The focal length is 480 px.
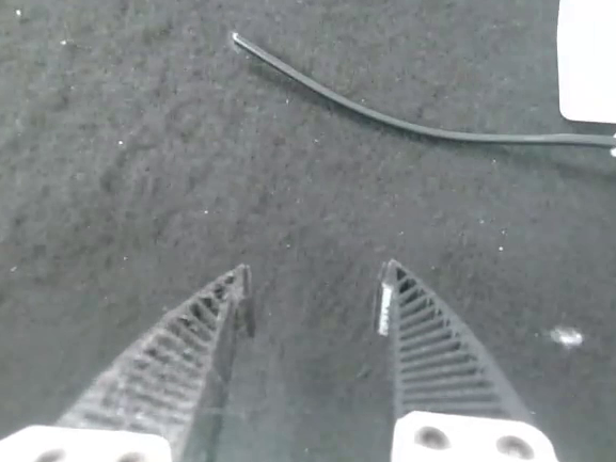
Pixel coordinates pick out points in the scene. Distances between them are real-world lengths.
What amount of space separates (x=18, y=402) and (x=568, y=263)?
0.582 ft

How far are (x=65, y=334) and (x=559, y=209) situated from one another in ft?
0.54

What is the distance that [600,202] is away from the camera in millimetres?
158

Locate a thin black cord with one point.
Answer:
(410, 125)

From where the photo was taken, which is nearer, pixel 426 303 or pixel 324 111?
pixel 426 303

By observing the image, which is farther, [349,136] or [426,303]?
[349,136]

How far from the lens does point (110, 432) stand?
0.08 meters

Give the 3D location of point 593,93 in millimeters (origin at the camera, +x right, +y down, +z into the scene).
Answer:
(95, -46, 164)

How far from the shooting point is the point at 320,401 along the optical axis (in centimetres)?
14.8

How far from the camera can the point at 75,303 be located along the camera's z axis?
15.7cm

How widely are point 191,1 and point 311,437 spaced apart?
6.16 inches

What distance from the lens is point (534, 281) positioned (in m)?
0.15

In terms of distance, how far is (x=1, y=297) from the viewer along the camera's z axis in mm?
158

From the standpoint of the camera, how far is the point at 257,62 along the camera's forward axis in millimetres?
172

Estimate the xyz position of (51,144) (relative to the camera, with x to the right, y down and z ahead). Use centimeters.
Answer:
(-9.0, -3.0, 16.8)

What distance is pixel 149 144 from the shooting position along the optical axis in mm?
167

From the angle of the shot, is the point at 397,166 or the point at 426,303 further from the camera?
the point at 397,166

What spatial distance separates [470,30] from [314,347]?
12.2 centimetres
